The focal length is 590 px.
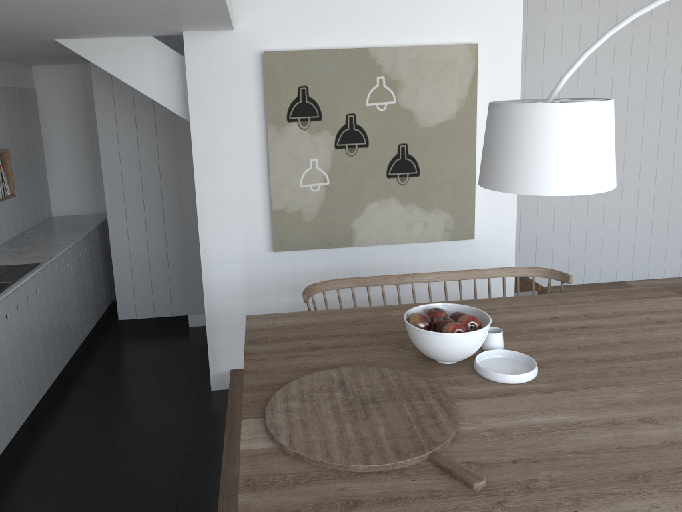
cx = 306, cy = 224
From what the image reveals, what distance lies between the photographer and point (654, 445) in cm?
161

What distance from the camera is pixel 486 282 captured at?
3.94 m

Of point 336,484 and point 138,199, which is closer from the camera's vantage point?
point 336,484

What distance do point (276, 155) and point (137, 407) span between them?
5.97 ft

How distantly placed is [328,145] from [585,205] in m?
2.82

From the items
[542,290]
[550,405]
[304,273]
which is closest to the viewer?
[550,405]

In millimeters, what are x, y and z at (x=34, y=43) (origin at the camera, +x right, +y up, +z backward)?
(-1715, 1137, -3692)

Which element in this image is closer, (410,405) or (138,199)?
(410,405)

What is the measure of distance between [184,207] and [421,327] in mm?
3128

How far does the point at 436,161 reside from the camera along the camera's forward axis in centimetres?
369

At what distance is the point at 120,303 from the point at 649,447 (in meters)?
4.21

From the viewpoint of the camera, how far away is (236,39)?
3497mm

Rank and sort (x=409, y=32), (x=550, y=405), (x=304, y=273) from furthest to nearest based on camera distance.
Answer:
1. (x=304, y=273)
2. (x=409, y=32)
3. (x=550, y=405)

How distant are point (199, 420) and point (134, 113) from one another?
248cm

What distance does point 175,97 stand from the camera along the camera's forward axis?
3.69 metres

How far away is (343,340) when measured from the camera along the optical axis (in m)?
2.41

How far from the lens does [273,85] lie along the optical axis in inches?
138

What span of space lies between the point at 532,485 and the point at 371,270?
2414 mm

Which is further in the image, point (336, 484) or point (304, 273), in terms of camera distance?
point (304, 273)

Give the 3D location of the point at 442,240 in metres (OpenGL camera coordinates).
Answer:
(0.87, -0.10, -3.80)

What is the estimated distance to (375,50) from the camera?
3520 mm

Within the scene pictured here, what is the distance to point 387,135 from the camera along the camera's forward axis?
11.9ft

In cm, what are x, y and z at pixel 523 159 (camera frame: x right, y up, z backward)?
(70, 21, -189)
